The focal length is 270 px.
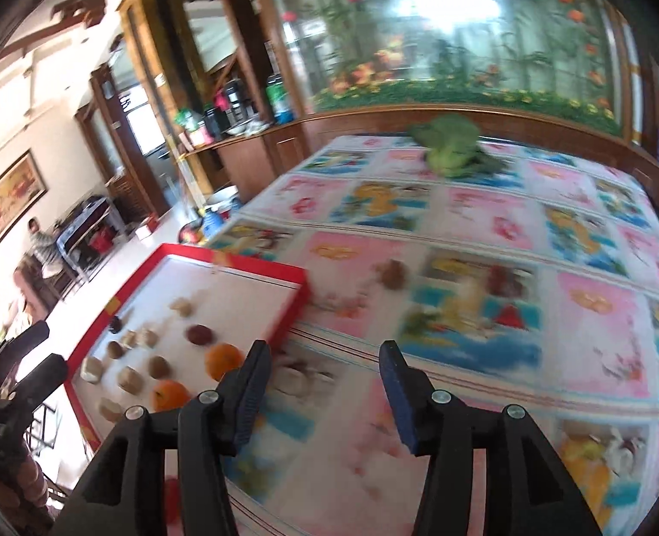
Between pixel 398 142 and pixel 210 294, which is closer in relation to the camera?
pixel 210 294

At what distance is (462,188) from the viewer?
33.6 cm

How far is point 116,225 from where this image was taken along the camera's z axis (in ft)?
8.978

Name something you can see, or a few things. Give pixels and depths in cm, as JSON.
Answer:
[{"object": "desk", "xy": [477, 287], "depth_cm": 20.7}]

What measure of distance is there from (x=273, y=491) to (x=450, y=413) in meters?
0.135

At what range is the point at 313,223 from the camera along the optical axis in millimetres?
348

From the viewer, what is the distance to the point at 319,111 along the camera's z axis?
4.137 ft

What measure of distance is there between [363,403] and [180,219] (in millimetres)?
3122

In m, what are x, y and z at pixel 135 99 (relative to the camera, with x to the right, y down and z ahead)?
(-3.579, -3.184, 3.158)

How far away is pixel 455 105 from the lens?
2.976 feet

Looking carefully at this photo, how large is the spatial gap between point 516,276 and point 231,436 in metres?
0.251

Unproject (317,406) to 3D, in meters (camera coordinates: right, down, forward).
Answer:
(-0.008, 0.096, 0.167)

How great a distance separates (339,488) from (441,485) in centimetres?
11.6

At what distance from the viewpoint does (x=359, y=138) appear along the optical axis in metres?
0.595

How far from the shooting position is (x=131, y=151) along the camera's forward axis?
96.36 inches

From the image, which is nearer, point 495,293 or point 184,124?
point 495,293

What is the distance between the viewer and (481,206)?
29.4 centimetres

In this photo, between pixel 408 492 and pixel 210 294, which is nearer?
pixel 408 492
